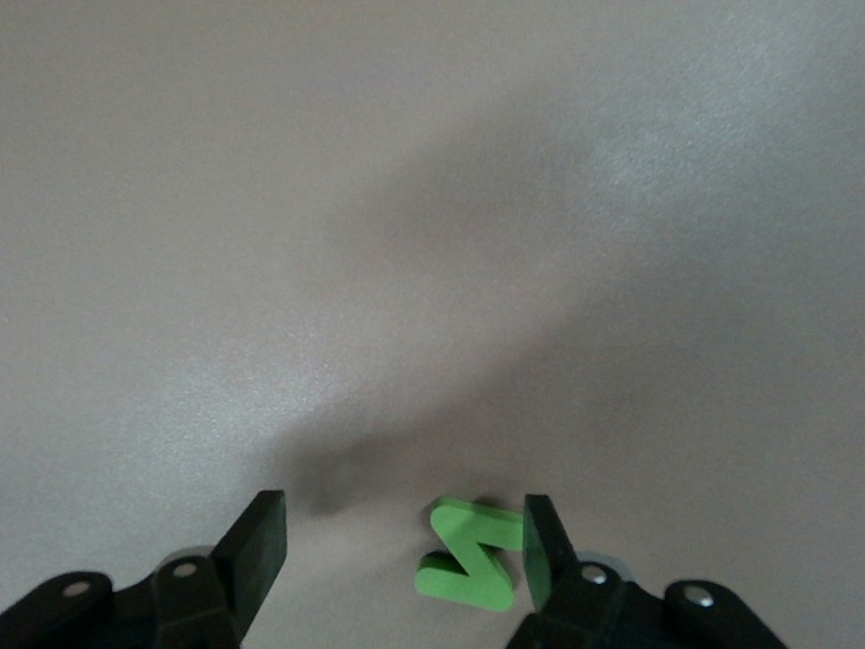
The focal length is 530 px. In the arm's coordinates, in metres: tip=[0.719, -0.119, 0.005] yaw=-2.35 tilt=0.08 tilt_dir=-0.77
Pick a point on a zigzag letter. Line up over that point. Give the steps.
Zigzag letter: at (472, 557)
Spot straight below the gripper: (405, 518)
Gap right in the picture ~ 0.022 m
Gap up in the picture ~ -0.011 m
Picture right, in the arm's axes = (cos(yaw), sin(yaw)) = (cos(-2.35), sin(-2.35)) = (-0.703, -0.711)
Picture up, in the arm's axes = (-sin(yaw), cos(yaw)) = (0.711, -0.703)
Move = gap right * picture right + gap up * picture up = 0.022 * (-0.703, -0.711) + (-0.011) * (0.711, -0.703) = (-0.023, -0.008) m
New position = tip + move = (0.719, -0.119) + (-0.023, -0.008) = (0.696, -0.127) m
Distance to move = sqrt((-0.023)**2 + (-0.008)**2) = 0.024 m
Lined up to begin with (within 0.02 m)? 0.024 >= 0.02, so no
